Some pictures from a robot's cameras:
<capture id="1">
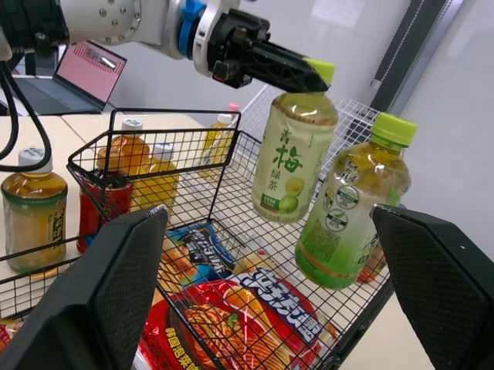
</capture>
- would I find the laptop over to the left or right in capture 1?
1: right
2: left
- 2
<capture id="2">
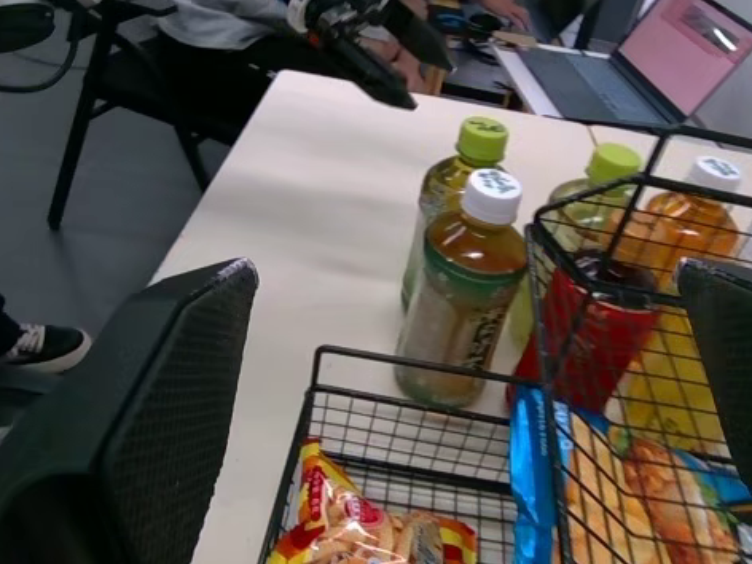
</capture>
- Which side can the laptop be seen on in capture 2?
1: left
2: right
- 2
